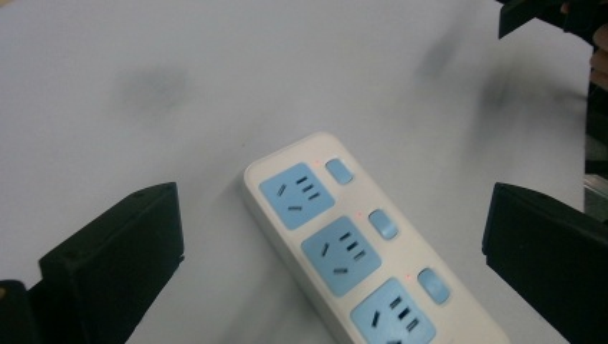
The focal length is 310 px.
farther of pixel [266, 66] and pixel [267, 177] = pixel [266, 66]
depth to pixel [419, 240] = 18.2 cm
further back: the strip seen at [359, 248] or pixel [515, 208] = the strip seen at [359, 248]
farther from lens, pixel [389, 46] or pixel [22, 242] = pixel [389, 46]
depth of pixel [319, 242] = 17.0 cm
